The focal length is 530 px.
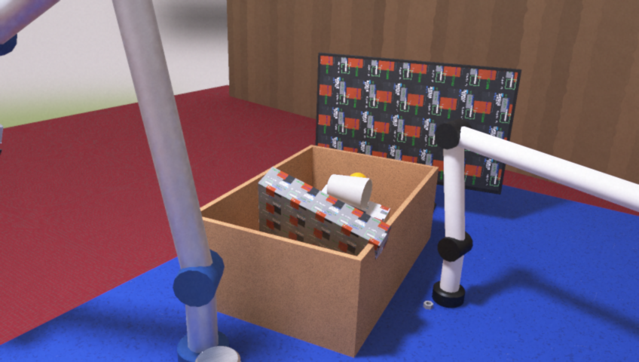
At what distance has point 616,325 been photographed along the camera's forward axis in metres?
1.182

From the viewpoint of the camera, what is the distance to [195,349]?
99.6cm

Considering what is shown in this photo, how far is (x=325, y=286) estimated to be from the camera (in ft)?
3.373

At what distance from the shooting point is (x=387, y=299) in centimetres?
121.8

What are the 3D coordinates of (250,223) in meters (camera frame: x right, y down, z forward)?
(-0.178, 0.110, 1.361)

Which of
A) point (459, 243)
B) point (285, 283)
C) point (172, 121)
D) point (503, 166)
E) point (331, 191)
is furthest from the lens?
point (503, 166)

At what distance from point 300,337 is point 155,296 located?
37.2 cm

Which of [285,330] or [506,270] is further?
[506,270]

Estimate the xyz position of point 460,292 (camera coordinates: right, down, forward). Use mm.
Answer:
(326, 258, 1224)

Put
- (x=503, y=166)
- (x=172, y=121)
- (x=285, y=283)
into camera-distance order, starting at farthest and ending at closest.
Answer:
(x=503, y=166) → (x=285, y=283) → (x=172, y=121)

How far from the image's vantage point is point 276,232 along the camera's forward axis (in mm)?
1200

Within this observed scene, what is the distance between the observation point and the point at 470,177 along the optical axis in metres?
1.633

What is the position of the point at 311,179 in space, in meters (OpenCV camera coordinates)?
(-0.025, -0.006, 1.660)

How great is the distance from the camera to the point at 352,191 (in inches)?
53.29

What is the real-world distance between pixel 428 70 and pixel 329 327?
2.839ft

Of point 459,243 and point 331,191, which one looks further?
point 331,191

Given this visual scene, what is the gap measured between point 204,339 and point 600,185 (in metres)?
0.770

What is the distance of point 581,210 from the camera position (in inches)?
70.22

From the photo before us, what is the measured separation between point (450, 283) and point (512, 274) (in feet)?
0.850

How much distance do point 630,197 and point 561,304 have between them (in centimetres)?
44.4

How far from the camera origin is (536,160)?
100.3 cm

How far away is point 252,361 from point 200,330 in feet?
0.418

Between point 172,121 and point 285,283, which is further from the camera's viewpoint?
point 285,283
